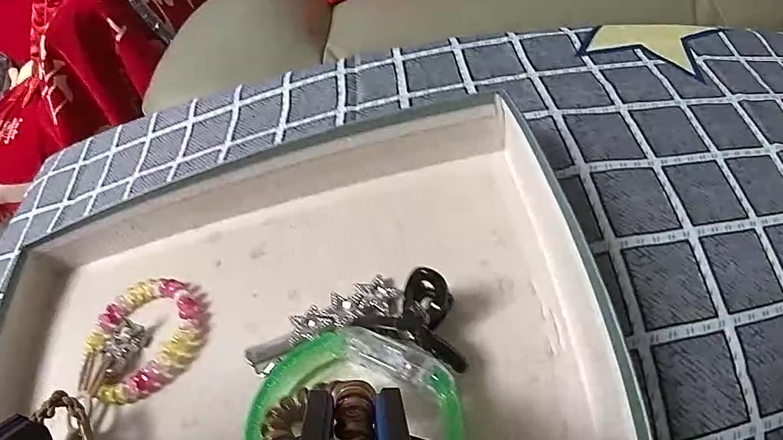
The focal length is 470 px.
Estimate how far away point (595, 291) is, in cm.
12.9
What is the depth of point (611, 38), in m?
0.24
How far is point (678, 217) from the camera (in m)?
0.17
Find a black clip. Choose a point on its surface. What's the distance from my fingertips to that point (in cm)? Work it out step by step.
Where the fingertips would meet: pixel (353, 417), depth ≈ 12.9 cm
Black clip: pixel (428, 298), depth ≈ 15.9 cm
Forward = object depth − fingertip depth = 15.9 − 12.9 = 3.0 cm
Right of the fingertips ≈ 2.6 cm
Down from the fingertips ≈ -3.3 cm
Distance = √(forward² + right² + down²) = √(3.0² + 2.6² + (-3.3)²) = 5.2 cm
